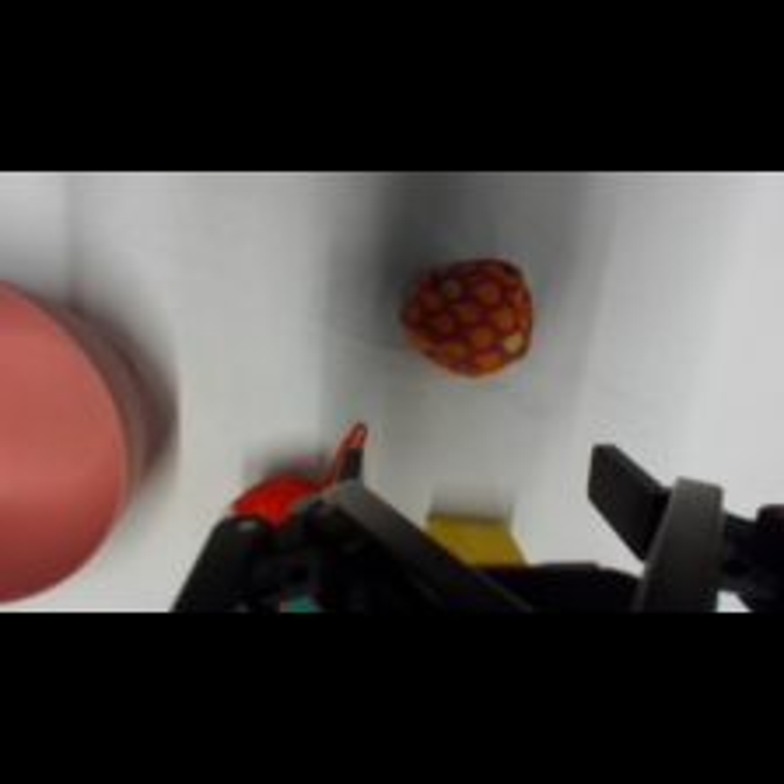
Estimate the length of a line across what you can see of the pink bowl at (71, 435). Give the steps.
True size: about 13.7 cm
Edges: (71, 313), (71, 572)
Size in the image = 572 - 313 = 259 px
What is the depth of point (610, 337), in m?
0.264
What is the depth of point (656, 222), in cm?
25.0
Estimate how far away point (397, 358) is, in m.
0.261
